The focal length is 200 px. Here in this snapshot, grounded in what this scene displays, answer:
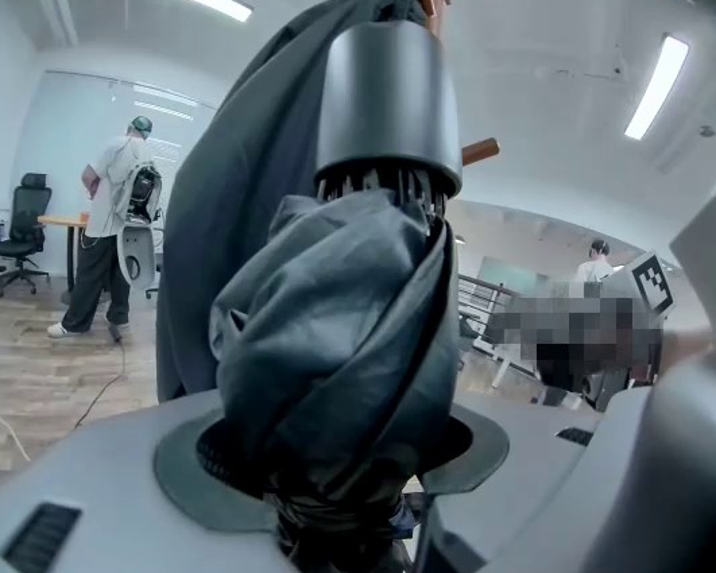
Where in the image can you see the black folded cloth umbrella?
(347, 309)

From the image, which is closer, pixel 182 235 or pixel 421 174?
pixel 421 174

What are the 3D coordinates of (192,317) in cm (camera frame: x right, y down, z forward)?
(-16.0, 3.1, 15.8)

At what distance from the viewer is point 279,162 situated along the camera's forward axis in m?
0.162

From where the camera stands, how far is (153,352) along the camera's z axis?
0.960 m

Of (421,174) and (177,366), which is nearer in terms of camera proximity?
(421,174)

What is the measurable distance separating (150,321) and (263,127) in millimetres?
2057

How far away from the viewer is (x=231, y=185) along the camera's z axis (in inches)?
5.58

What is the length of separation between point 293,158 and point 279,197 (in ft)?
0.133

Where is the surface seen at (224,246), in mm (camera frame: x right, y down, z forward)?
(-117, -36, 155)

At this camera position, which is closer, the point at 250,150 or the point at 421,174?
the point at 421,174

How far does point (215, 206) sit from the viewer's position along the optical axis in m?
0.140

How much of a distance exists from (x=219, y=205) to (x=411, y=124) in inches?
6.13

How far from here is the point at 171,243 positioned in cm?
12.9

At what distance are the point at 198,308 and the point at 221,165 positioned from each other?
132 millimetres

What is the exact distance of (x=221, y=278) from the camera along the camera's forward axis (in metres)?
0.162

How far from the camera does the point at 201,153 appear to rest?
0.125m

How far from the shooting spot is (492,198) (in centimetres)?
285.0
